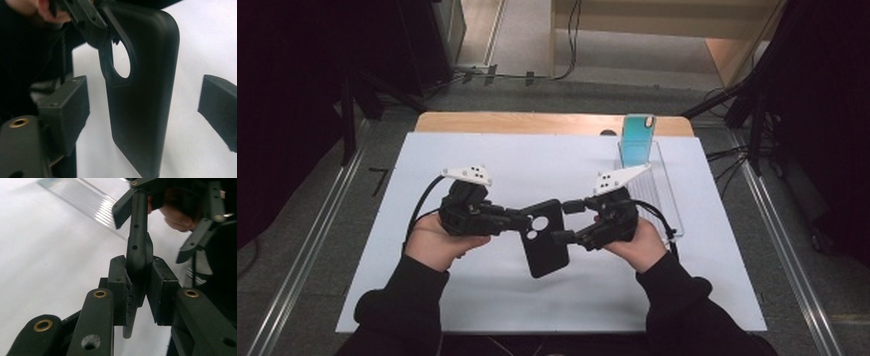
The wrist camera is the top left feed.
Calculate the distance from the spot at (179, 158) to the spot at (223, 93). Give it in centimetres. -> about 16.0 cm
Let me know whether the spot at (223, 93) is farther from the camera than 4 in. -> no
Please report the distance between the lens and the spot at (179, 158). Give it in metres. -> about 0.207 m
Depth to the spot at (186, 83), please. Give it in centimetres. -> about 27.7 cm
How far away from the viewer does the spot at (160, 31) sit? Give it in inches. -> about 3.2 in
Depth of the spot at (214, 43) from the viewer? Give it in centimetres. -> about 31.2 cm
